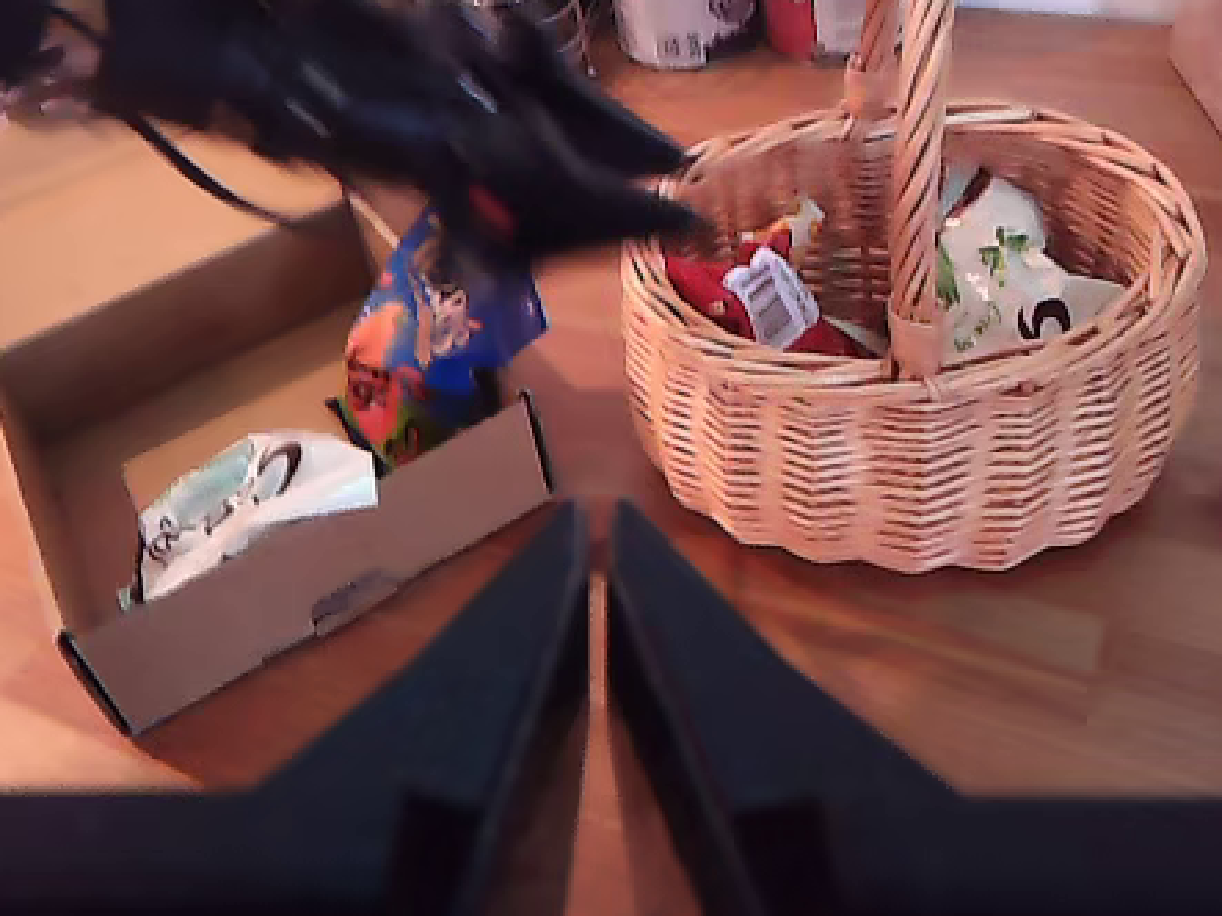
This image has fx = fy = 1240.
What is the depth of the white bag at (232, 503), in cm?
48.7
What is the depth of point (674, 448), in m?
0.494
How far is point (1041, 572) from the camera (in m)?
0.492
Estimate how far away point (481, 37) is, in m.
0.425
